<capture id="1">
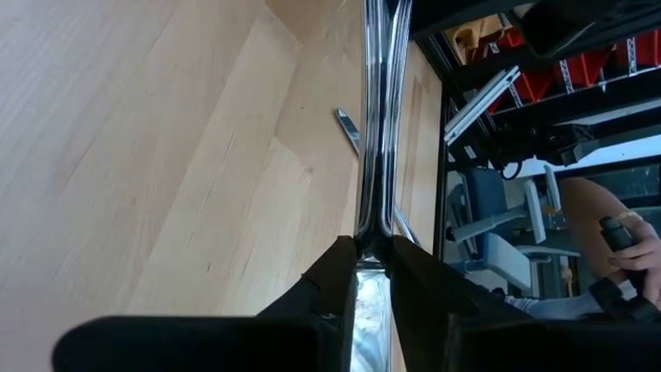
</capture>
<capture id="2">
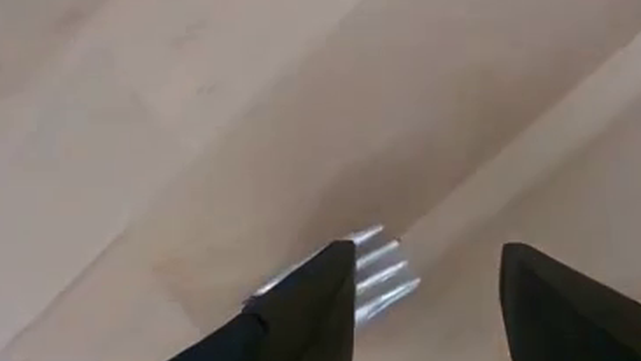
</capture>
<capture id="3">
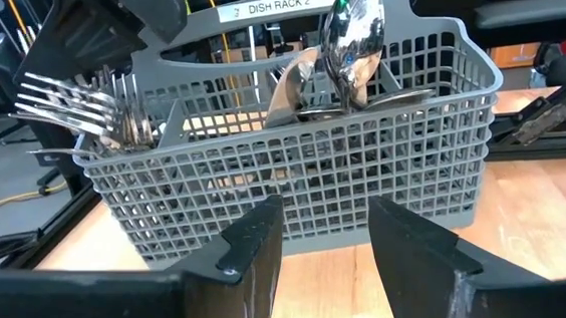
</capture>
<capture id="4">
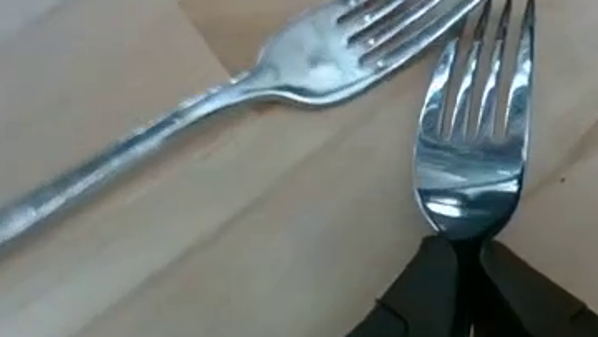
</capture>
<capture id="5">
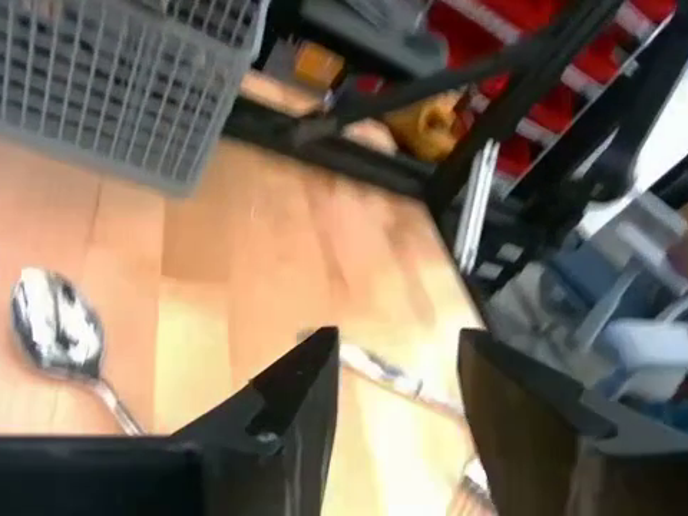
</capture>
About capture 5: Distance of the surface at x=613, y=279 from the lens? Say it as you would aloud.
one hundred forty-five centimetres

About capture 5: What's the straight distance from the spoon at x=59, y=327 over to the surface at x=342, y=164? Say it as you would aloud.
thirty-six centimetres

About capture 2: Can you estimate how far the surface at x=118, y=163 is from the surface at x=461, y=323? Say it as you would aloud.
ten centimetres

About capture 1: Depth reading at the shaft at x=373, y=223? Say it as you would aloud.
ten centimetres

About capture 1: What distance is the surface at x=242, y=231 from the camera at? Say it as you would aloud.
twenty-two centimetres

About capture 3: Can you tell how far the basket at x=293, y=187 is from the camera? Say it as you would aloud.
twenty-five centimetres

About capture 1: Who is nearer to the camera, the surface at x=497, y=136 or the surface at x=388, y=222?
the surface at x=388, y=222

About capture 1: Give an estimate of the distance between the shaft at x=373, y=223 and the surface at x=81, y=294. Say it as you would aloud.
fourteen centimetres

